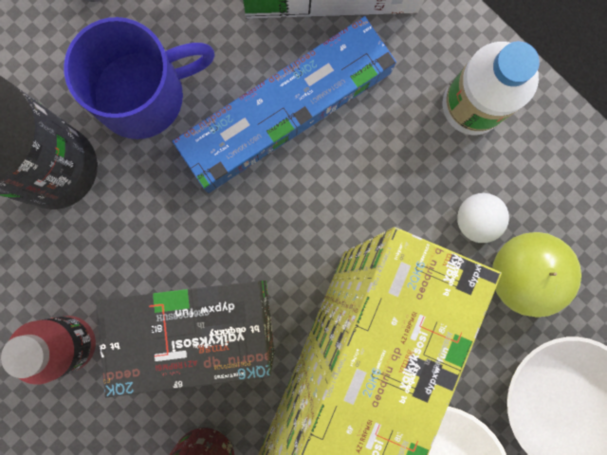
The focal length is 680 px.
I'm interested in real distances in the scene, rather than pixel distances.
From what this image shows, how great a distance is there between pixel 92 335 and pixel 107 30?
0.26 meters

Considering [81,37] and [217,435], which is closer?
[81,37]

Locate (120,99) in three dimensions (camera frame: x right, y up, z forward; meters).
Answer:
(-0.162, 0.114, 0.605)

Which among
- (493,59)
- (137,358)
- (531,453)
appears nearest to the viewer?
(137,358)

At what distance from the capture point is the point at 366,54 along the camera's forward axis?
581mm

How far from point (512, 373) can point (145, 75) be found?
1.370 feet

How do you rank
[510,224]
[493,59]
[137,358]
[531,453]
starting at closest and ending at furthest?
[137,358] → [493,59] → [531,453] → [510,224]

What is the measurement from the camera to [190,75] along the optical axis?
59.1cm

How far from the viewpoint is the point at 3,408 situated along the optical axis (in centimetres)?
58.6

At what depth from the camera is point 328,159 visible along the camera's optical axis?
60.9cm

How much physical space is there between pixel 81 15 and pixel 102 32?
0.08 meters

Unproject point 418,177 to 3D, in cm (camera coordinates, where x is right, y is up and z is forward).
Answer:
(10.3, 4.4, 61.0)

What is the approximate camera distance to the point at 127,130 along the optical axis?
0.57m

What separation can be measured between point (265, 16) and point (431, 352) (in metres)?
0.40

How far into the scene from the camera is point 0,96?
0.41 metres

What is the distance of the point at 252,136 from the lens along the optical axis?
57.3 cm

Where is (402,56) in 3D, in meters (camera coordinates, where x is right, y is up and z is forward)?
(0.090, 0.155, 0.618)

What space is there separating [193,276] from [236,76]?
0.18 m

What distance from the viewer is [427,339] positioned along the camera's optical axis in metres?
0.32

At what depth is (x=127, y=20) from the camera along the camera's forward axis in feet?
1.75

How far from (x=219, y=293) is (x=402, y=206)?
22.5 cm

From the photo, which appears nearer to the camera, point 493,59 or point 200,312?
point 200,312
